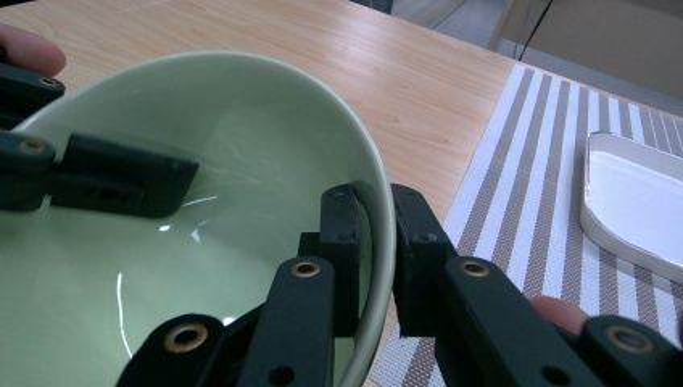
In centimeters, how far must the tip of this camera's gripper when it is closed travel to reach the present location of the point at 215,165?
6.4

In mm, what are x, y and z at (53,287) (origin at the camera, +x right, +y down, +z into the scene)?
(-81, 26, 98)

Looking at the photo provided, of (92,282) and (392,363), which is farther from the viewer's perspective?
(392,363)

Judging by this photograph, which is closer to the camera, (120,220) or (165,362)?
(165,362)

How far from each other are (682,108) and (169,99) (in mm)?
2409

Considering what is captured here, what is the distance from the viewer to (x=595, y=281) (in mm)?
227

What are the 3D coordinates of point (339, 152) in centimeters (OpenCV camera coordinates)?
(0.0, -1.2, 10.1)

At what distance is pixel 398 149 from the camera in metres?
0.294

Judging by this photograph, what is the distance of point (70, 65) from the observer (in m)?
0.314

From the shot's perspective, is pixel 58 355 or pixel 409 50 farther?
pixel 409 50

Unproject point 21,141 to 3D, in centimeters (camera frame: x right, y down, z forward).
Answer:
(-7.1, -1.2, 7.7)

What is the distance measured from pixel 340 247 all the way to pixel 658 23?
1.653m

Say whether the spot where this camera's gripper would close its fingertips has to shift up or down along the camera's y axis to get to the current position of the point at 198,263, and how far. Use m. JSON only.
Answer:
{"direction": "down", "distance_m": 0.019}

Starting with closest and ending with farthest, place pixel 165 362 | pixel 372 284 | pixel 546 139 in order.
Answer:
1. pixel 165 362
2. pixel 372 284
3. pixel 546 139

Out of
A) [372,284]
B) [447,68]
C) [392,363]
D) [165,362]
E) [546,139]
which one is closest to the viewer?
[165,362]

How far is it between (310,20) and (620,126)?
15.26 inches

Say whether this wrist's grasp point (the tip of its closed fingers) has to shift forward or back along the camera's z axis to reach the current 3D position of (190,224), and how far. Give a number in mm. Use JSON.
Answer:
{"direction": "forward", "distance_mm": 26}

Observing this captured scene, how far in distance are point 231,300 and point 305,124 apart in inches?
2.92

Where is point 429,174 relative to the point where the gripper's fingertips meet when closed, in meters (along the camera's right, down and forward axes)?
(0.062, -0.024, 0.166)

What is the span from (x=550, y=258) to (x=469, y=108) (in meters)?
0.179

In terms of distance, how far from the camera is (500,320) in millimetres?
55

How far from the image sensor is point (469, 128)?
13.12 inches

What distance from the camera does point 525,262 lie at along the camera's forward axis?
0.755ft

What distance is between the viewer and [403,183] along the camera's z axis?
0.877 ft

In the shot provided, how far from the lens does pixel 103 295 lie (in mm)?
111

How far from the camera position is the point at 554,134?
34.8 centimetres

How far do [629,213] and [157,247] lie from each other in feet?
1.097
